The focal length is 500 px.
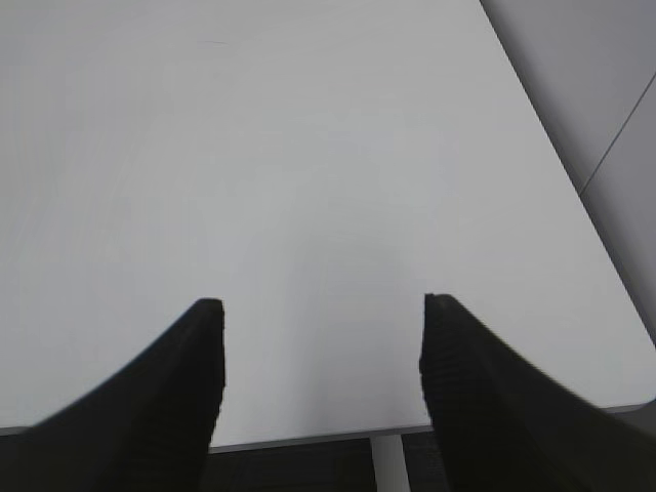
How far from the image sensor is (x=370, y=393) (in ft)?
1.10

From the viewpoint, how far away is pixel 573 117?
49.3 centimetres

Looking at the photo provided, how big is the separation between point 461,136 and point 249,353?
0.955 ft

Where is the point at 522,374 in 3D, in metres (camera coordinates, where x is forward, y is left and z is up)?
(0.083, -0.032, -0.024)

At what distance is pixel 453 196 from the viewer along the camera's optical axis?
0.44 m

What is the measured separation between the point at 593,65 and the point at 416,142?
17.0 cm

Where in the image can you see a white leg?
[390, 462]

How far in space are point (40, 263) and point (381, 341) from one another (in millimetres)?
270

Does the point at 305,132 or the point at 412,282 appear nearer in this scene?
the point at 412,282

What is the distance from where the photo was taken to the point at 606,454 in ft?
0.20

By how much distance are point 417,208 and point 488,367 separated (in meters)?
0.35

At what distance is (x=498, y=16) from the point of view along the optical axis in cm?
63.8

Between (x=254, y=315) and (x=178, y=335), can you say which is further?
(x=254, y=315)

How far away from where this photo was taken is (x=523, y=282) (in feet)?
1.28

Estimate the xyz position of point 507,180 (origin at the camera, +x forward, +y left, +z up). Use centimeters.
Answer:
(45.6, -16.0, 4.2)

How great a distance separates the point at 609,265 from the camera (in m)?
0.40

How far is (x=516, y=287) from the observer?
387mm
